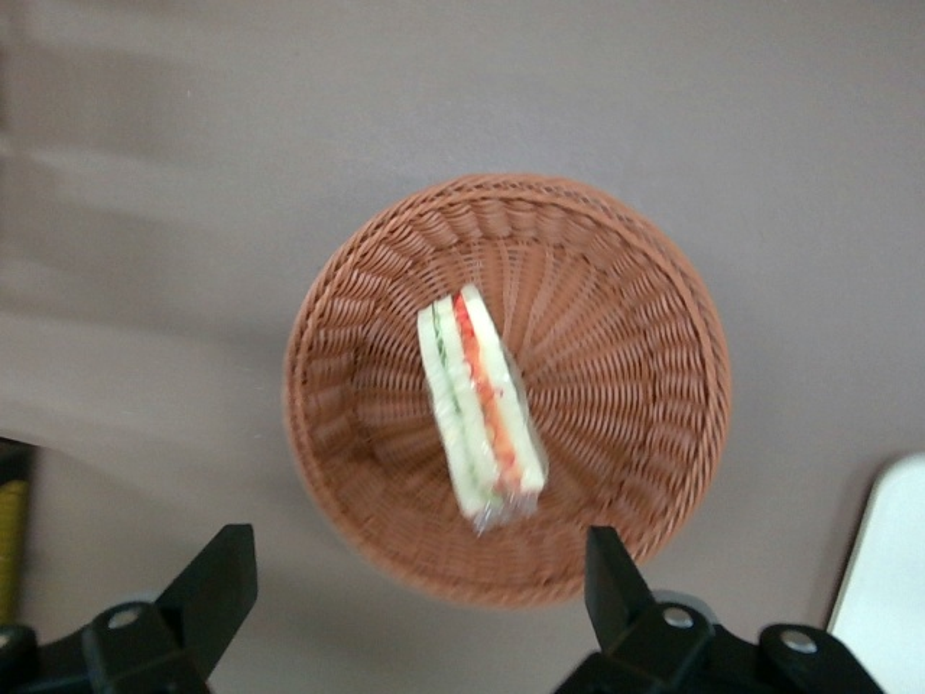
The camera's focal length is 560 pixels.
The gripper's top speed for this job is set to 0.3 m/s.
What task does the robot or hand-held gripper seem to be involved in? It seems to be placing food into a round container or picking it up from there.
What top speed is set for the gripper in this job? The gripper's top speed is set to 0.3 m/s.
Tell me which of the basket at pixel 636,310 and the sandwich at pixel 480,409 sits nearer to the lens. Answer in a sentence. It looks like the sandwich is nearer.
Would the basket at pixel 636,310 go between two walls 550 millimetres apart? Yes
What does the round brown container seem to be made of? It seems to be made of woven wicker or a similar woven material.
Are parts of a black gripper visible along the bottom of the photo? Yes, they are.
